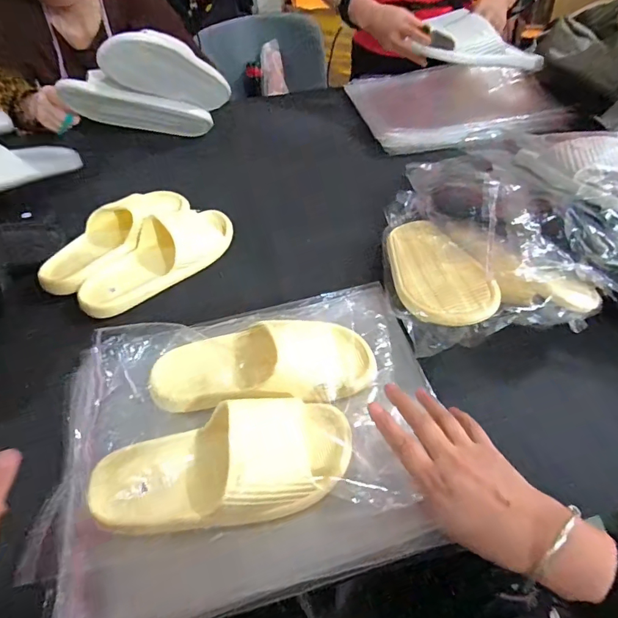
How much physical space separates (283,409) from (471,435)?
182mm

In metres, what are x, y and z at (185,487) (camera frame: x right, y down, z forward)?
(-0.117, 0.169, 0.411)

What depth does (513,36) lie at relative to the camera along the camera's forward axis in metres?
2.084

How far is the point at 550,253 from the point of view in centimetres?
50.1

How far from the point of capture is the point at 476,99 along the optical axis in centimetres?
99.7

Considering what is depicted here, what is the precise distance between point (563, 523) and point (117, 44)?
80.8 centimetres

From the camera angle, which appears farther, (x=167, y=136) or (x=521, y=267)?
(x=167, y=136)

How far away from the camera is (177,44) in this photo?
2.338 ft

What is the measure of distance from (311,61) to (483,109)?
73.3cm

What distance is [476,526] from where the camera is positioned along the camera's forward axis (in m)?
0.331

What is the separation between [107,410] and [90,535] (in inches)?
4.99

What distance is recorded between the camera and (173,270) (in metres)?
0.625

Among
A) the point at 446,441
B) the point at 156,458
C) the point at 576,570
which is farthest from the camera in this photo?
the point at 156,458

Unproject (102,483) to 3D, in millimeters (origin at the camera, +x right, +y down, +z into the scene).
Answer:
(-192, 163, 404)

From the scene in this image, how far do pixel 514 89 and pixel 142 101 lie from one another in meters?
0.792

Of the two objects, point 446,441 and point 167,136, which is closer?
point 446,441

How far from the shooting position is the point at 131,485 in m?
0.407

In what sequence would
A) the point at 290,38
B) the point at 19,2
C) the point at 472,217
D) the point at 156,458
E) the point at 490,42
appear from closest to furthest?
the point at 156,458
the point at 472,217
the point at 490,42
the point at 19,2
the point at 290,38

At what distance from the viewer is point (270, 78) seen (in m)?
1.487

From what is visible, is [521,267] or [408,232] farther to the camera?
[408,232]

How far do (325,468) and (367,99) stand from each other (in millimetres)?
884

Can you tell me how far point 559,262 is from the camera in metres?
0.491

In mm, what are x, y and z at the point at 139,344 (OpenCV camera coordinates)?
(-200, 41, 510)
